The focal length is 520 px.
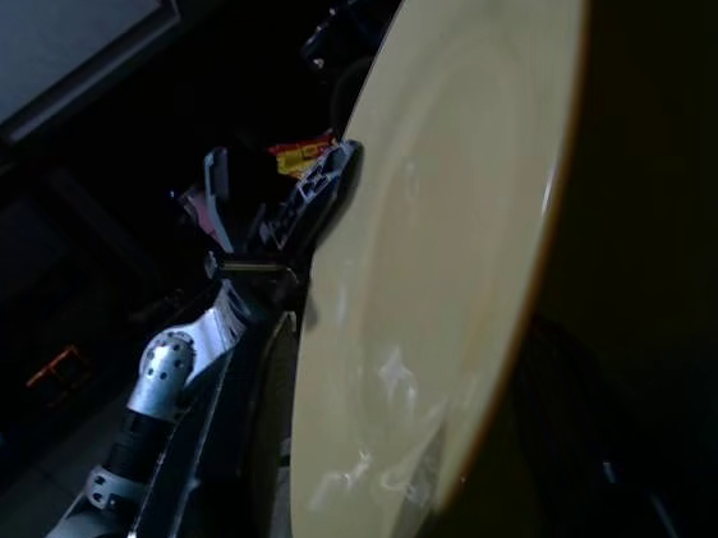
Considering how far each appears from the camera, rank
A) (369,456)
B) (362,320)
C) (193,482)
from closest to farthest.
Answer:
(193,482), (369,456), (362,320)

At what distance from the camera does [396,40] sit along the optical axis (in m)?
0.236

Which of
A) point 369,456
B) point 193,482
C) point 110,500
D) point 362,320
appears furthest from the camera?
point 110,500

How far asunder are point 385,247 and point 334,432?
76 mm

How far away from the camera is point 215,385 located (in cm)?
8.3

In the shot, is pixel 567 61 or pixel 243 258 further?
pixel 243 258

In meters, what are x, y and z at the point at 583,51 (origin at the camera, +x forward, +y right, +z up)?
(0.070, 0.031, 0.030)

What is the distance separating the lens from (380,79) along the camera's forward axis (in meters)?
0.248

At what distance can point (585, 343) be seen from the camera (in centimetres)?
8.2

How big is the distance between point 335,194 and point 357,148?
25mm

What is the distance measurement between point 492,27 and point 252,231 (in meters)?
0.190

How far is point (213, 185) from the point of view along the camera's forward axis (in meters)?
0.317

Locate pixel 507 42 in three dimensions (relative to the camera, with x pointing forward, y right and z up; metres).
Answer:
(0.134, 0.039, 0.060)

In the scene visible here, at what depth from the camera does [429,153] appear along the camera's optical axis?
19.3 centimetres

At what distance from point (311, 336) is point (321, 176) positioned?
0.079m

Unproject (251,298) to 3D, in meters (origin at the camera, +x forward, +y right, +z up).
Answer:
(0.297, -0.062, -0.016)

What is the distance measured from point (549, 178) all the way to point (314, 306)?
197 mm

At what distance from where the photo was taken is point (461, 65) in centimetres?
17.2

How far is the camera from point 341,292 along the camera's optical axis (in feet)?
0.792

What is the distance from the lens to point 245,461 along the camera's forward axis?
0.231 ft

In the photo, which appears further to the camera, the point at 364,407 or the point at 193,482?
the point at 364,407

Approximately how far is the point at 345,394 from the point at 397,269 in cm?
5.2

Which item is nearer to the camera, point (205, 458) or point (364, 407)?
point (205, 458)
